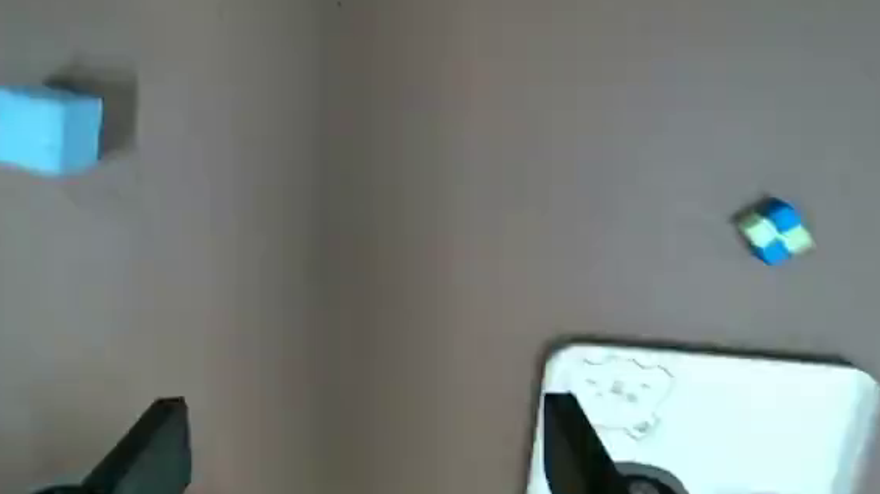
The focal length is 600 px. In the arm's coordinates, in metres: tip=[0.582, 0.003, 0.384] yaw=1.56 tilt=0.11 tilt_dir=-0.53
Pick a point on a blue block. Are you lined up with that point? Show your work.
Blue block: pixel (45, 129)
Where the gripper would land: (419, 159)
Offset right in the picture ≈ -0.290 m
Offset up in the picture ≈ 0.036 m
Picture right, in the arm's axes = (cos(yaw), sin(yaw)) = (cos(1.56), sin(1.56)) = (0.011, 1.000)
Picture up, in the arm's axes = (-sin(yaw), cos(yaw)) = (-1.000, 0.011)
Move = offset right × picture right + offset up × picture up = -0.290 × (0.011, 1.000) + 0.036 × (-1.000, 0.011) = (-0.039, -0.290) m
New position = tip + move = (0.582, 0.003) + (-0.039, -0.290) = (0.543, -0.287) m
Distance to move = √((-0.039)² + (-0.290)²) = 0.293 m
Lined up (within 0.02 m)? 0.293 ≥ 0.02, so no
